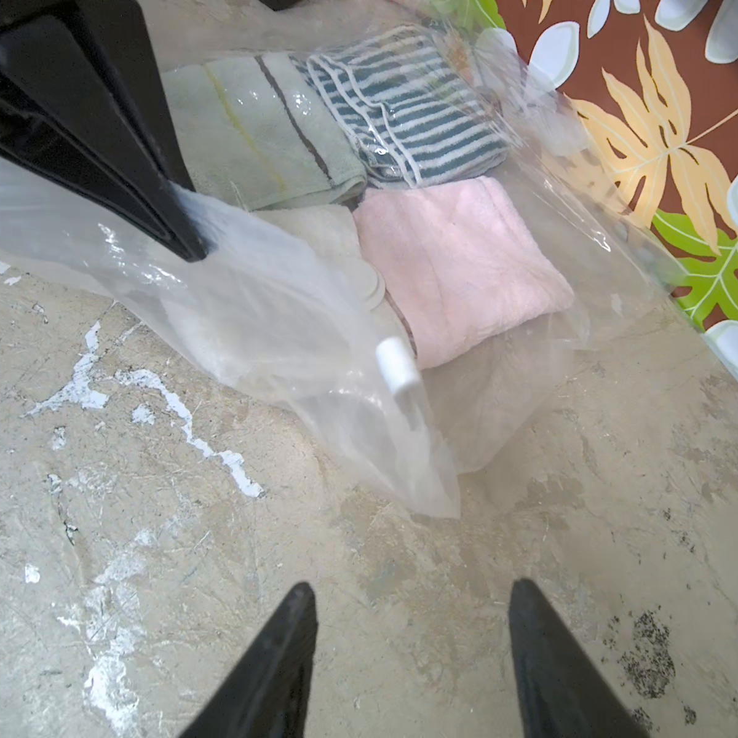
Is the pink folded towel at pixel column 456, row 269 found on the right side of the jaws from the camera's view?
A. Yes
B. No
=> A.
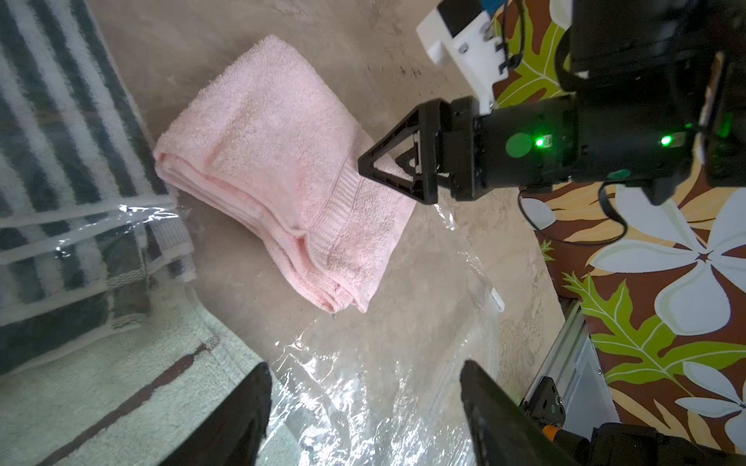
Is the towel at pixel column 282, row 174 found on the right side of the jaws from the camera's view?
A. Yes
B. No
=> B.
